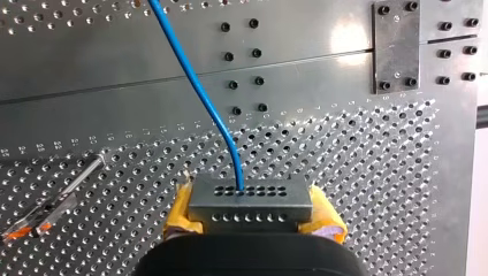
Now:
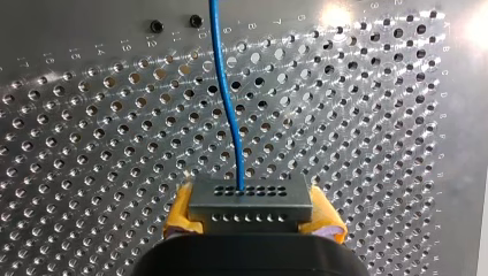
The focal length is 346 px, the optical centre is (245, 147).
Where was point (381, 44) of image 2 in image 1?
[390, 122]
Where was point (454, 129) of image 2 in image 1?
[443, 182]
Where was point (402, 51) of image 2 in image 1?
[405, 127]
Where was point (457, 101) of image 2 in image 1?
[446, 163]
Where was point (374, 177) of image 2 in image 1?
[384, 215]
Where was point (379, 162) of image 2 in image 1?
[388, 205]
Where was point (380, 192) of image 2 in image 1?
[388, 227]
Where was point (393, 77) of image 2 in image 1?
[398, 145]
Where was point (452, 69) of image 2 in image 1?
[442, 140]
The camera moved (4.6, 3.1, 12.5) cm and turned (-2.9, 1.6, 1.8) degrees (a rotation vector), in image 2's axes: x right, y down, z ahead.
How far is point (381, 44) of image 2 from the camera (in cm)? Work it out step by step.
In image 1: (390, 122)
Lens distortion: small
With the camera's turn undone = (390, 122) rotated by (2.9, -1.6, -1.8) degrees = (378, 100)
Shift in y = 100 − 44 = 56 px
Pixels from centre = 100 − 147 = -47 px
Depth = (focal length × move down − pixels from centre × move ahead) / shift = (346 × 3.1 − (-47) × 12.5) / 56 = (1072.6 − (-587.5)) / 56 = 1660.1 / 56 = 29.6 cm
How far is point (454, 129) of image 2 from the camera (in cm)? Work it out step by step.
In image 1: (443, 182)
Lens distortion: small
With the camera's turn undone = (443, 182) rotated by (2.9, -1.6, -1.8) degrees = (430, 158)
Shift in y = 158 − 129 = 29 px
Pixels from centre = 158 − 147 = 11 px
Depth = (focal length × move down − pixels from centre × move ahead) / shift = (346 × 3.1 − 11 × 12.5) / 29 = (1072.6 − 137.5) / 29 = 935.1 / 29 = 32.2 cm
